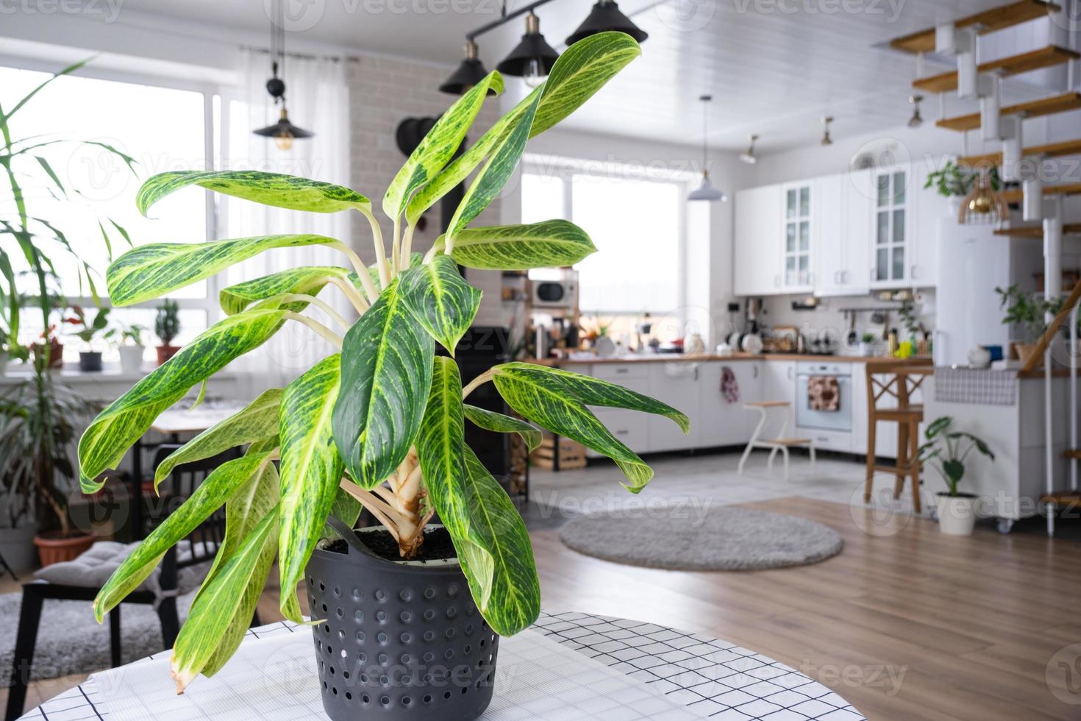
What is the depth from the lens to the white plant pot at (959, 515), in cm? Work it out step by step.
Opposite edges: (956, 493), (956, 536)
True size across the line of sight ≈ 21.9 cm
Apparent size = 536 − 493 = 43 px
Focal length ≈ 880 px
Depth = focal length × true size ÷ apparent size = 880 × 21.9 ÷ 43 = 448.2 cm
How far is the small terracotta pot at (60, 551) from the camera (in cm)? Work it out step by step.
Opposite edges: (37, 552), (95, 538)
True size across the line of sight ≈ 26.3 cm
Apparent size = √((95 − 37)² + (552 − 538)²) = 60 px
Depth = focal length × true size ÷ apparent size = 880 × 26.3 ÷ 60 = 385.7 cm
